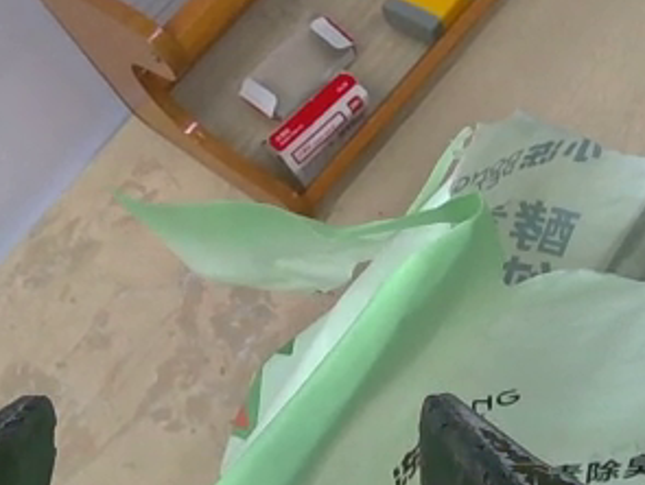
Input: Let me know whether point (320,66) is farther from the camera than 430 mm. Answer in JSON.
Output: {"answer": true}
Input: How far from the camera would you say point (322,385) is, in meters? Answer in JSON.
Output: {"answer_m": 0.190}
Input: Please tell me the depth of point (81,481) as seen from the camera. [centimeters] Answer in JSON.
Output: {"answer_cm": 53.0}
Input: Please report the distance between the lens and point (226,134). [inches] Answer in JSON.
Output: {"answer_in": 23.6}
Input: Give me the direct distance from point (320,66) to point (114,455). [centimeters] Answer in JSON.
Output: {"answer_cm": 29.5}
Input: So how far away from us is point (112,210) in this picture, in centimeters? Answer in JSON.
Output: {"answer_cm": 61.5}
